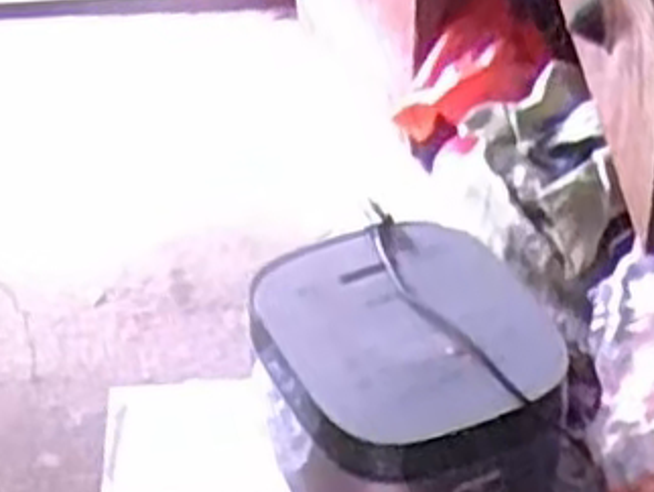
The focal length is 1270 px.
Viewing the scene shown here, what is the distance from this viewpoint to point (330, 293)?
1.203 meters

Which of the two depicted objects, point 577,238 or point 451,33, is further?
point 451,33

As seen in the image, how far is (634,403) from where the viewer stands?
3.747 ft

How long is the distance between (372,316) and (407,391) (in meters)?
0.102

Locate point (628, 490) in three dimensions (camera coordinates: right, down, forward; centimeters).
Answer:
(27.2, 22.1, 115.2)

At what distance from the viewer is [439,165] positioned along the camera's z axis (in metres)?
1.731

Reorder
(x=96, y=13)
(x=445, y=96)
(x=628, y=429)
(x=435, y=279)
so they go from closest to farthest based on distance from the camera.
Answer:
(x=628, y=429) < (x=435, y=279) < (x=445, y=96) < (x=96, y=13)

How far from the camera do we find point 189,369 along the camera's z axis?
146.6 centimetres

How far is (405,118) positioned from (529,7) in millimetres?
227

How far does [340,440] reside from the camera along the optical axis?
3.683ft

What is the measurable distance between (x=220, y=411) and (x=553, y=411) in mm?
400

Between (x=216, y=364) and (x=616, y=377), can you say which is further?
(x=216, y=364)

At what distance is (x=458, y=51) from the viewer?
67.32 inches

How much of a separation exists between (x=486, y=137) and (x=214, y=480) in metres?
0.479

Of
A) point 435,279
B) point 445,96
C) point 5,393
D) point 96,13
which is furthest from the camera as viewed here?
point 96,13

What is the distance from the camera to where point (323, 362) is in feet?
3.763

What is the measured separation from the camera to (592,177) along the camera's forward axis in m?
1.317

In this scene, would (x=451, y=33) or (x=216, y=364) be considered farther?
(x=451, y=33)

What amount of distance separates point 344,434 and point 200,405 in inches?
12.94

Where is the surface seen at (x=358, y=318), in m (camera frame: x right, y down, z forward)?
(0.029, 0.068, 1.193)

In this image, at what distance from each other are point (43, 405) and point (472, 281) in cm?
51.3

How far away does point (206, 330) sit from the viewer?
1.498 m

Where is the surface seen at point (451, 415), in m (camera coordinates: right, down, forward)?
(0.109, 0.149, 1.116)
